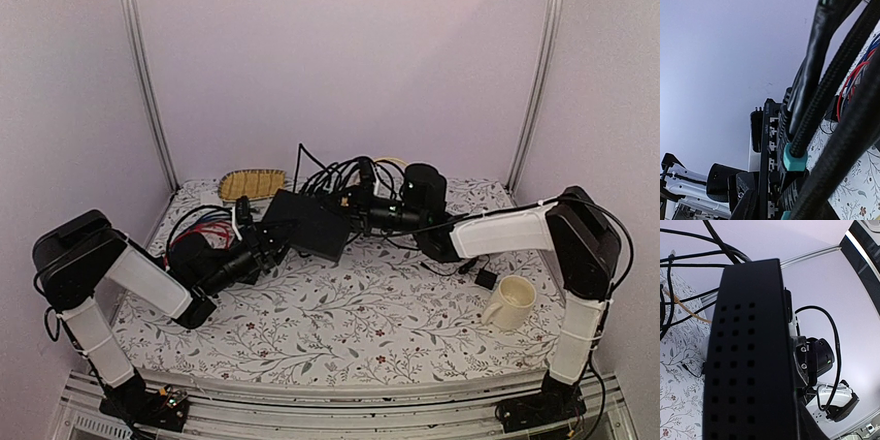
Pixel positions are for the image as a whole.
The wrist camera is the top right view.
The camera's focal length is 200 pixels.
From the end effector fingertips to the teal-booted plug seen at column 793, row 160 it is 33 millimeters.
